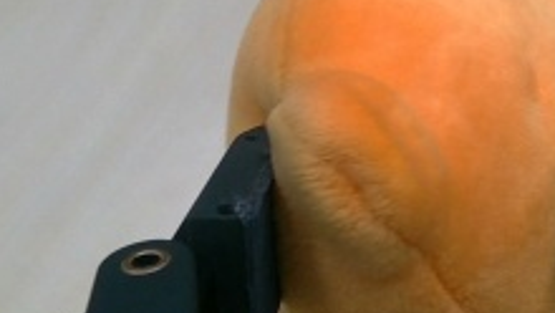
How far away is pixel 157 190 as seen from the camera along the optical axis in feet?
0.763

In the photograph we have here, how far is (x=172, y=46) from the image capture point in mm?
290

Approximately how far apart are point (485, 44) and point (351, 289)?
0.044m

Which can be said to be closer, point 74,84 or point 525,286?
point 525,286

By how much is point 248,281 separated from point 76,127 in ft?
0.681

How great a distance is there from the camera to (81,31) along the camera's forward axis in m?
0.312

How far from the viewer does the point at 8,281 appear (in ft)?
0.718

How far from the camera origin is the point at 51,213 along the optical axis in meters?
0.235

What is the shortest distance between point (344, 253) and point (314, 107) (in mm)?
22

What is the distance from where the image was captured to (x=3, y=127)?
10.75 inches

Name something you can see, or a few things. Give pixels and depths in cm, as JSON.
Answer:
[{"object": "orange plush toy", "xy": [427, 76], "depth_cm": 8.1}]

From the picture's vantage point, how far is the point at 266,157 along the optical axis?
3.69 inches

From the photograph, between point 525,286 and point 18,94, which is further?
point 18,94

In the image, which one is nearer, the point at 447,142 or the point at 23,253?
the point at 447,142

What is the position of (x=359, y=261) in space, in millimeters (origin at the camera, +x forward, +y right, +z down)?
(82, 12, 16)

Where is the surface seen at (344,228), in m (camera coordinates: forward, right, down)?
(0.080, 0.010, 0.010)

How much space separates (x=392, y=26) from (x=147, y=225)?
0.160 meters

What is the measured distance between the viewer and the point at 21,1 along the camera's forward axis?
34.1 centimetres
